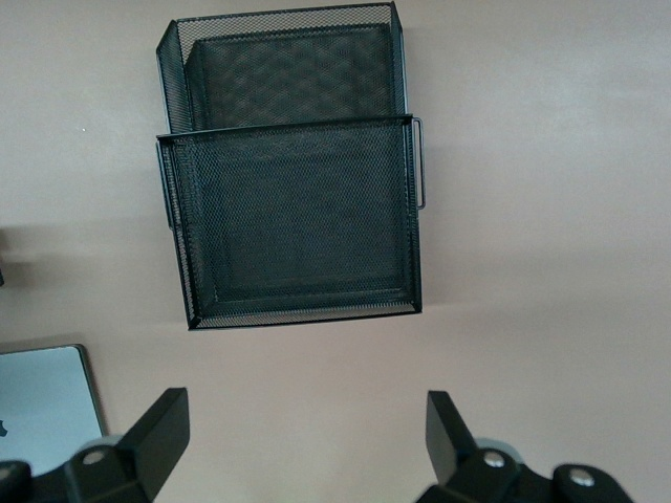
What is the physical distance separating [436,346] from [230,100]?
1.451ft

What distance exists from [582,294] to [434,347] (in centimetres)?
22.2

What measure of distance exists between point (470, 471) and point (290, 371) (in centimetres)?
51.8

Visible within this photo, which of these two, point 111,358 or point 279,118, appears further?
point 111,358

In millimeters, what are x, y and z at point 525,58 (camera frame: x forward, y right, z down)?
(516, 241, -251)

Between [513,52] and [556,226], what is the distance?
237 millimetres

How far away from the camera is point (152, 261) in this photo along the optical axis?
22.28 inches

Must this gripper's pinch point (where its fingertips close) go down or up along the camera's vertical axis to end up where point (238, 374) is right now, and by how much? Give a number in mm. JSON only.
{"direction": "down", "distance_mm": 119}

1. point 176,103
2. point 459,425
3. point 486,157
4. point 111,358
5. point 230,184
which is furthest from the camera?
point 111,358

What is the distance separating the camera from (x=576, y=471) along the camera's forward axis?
9.8cm

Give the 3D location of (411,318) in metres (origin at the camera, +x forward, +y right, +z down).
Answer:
(0.580, 0.105, 0.093)

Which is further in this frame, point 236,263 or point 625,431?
point 625,431

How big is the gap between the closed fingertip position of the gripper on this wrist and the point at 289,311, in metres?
0.281

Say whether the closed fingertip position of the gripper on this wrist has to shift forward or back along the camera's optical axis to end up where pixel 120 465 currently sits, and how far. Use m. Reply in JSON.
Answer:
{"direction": "back", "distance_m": 0.059}

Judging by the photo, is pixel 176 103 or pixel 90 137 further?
pixel 90 137

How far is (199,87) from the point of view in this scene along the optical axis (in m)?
0.512

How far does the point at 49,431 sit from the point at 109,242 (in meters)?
0.310

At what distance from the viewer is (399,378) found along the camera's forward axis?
0.596m

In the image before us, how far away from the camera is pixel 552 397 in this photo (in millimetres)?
601

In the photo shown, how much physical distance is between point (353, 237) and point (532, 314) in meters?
0.281

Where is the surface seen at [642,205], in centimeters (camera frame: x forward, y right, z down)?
(54.9, 41.5, -6.5)

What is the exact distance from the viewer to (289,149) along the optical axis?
484 mm

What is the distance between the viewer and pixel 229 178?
50.2cm

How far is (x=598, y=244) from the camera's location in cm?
55.9

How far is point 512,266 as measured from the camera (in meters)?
0.565

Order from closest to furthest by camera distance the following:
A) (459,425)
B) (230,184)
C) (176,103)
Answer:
1. (459,425)
2. (176,103)
3. (230,184)

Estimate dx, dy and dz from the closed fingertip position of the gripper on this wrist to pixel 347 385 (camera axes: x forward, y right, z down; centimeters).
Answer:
(43.5, 2.5, 13.5)
